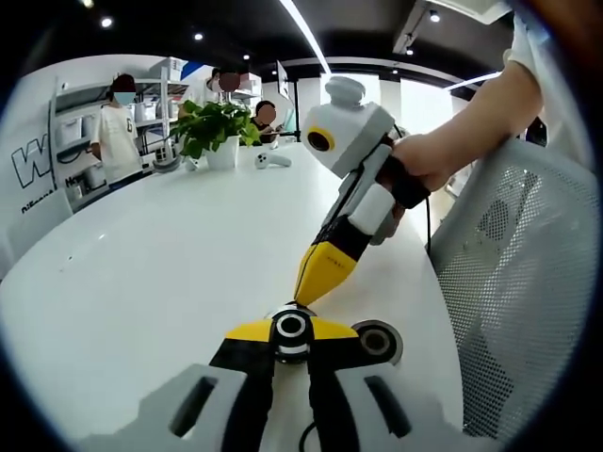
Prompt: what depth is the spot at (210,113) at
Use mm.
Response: 597

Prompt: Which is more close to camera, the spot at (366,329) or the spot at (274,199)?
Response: spot at (366,329)

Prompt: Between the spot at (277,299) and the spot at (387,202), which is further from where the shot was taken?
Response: spot at (277,299)

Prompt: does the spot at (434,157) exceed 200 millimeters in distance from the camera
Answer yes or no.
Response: No.

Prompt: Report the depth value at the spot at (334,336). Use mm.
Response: 88

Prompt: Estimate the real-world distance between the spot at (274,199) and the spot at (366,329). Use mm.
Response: 314

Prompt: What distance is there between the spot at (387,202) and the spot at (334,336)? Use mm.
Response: 88

